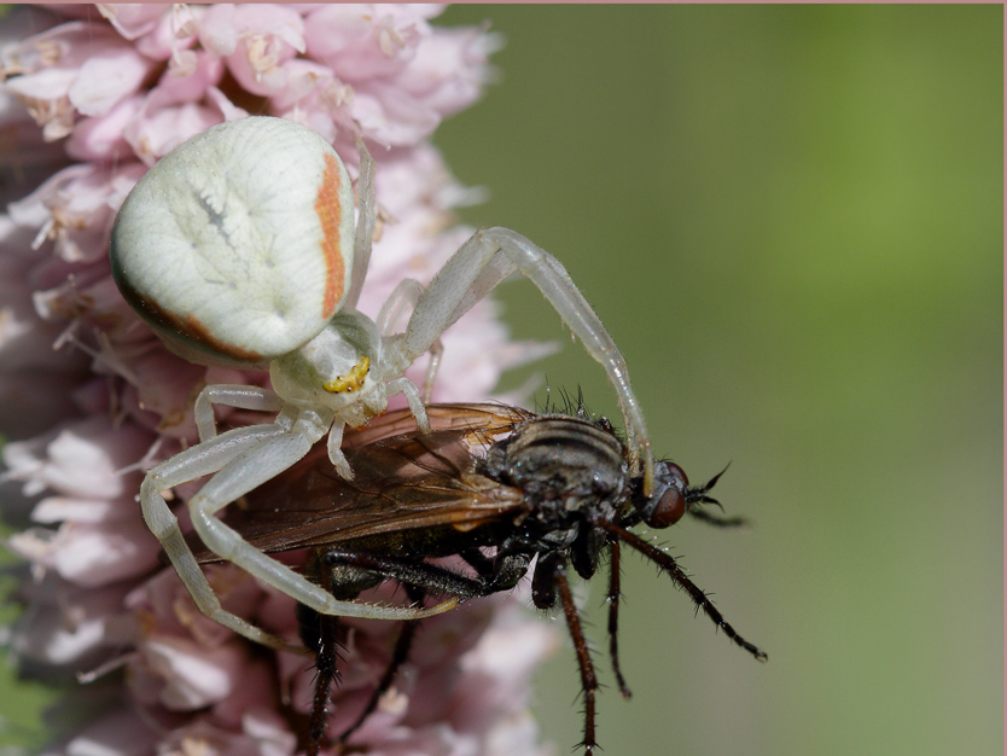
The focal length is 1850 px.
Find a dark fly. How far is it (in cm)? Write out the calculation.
Pixel: (475, 519)
Endpoints: (199, 558), (735, 519)
Span in pixels = sqrt((735 - 199)^2 + (558 - 519)^2) = 537 px
True span: about 1.4 cm
Depth = focal length * true span / span in pixels = 1850 * 1.4 / 537 = 4.8 cm
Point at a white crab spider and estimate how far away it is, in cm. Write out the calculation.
Pixel: (298, 315)
Endpoints: (221, 127), (409, 615)
Span in pixels = sqrt((409 - 221)^2 + (615 - 127)^2) = 523 px
True span: about 1.3 cm
Depth = focal length * true span / span in pixels = 1850 * 1.3 / 523 = 4.6 cm
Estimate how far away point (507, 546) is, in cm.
4.9
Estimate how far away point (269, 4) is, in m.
0.049
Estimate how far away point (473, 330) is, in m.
0.054
